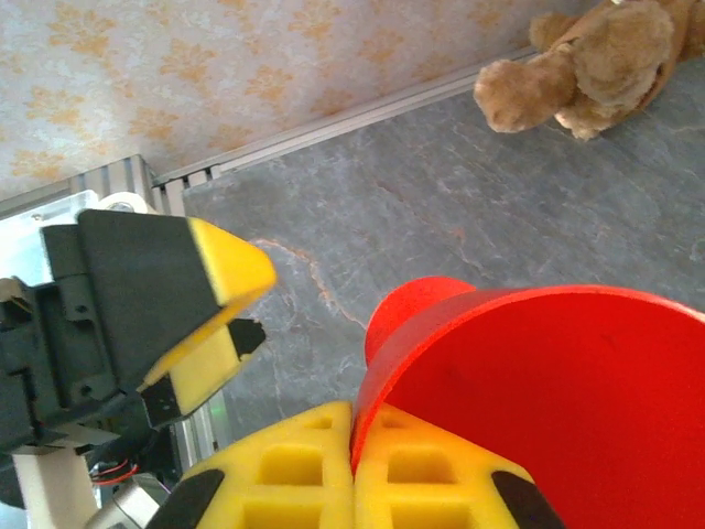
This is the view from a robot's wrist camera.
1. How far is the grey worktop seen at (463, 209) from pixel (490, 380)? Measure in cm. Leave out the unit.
35
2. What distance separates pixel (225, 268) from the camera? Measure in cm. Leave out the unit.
15
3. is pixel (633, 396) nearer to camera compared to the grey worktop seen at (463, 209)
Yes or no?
yes
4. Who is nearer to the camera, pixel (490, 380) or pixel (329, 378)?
pixel (490, 380)
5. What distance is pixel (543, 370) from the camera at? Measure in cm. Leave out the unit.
12
